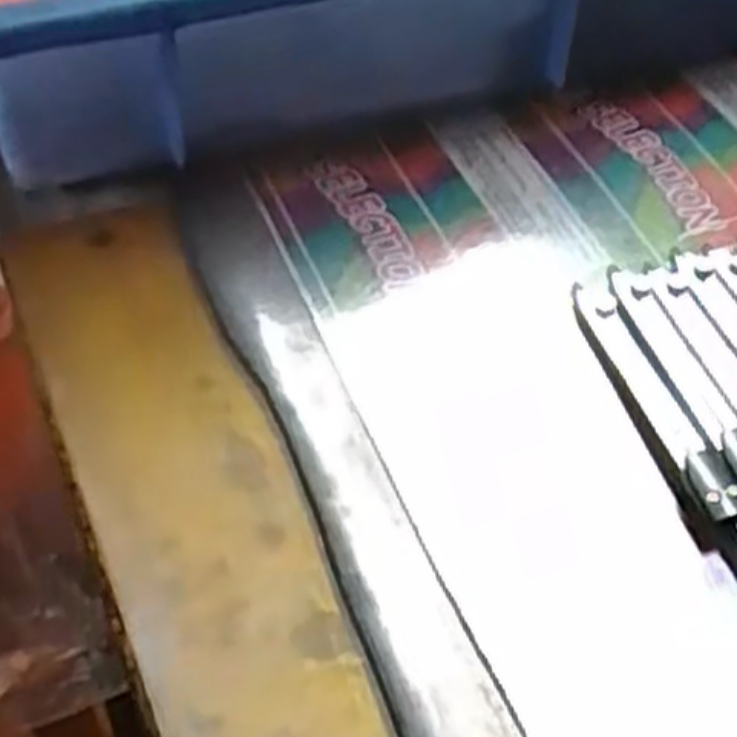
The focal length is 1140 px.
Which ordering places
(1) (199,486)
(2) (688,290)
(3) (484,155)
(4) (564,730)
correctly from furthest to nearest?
(3) (484,155) > (2) (688,290) > (1) (199,486) > (4) (564,730)

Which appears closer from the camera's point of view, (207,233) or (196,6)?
(196,6)

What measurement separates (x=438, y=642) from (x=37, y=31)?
20.8 centimetres

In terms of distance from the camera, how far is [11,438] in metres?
0.576

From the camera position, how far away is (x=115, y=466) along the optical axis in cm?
32.1

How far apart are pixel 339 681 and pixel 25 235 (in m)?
0.192

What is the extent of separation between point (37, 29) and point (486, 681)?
0.222 metres

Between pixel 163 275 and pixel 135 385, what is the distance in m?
0.045

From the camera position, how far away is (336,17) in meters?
0.370

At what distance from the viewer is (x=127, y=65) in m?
0.357

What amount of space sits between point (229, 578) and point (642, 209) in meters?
0.199

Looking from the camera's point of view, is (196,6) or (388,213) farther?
(388,213)

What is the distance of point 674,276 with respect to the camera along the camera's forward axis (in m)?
0.370

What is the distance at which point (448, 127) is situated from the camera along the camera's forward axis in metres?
0.422

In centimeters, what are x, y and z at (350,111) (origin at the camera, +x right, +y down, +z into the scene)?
(-0.7, -9.5, 41.5)

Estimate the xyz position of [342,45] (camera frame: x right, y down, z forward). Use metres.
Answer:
(-0.009, -0.110, 0.383)

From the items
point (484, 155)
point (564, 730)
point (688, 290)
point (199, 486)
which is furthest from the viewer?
point (484, 155)

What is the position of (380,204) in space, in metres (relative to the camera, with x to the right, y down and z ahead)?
(0.004, -0.057, 0.396)

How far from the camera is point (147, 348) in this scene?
0.346m

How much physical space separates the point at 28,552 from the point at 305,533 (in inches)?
14.62

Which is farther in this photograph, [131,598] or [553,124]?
[553,124]

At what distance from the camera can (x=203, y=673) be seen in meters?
0.284

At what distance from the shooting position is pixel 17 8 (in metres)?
0.330
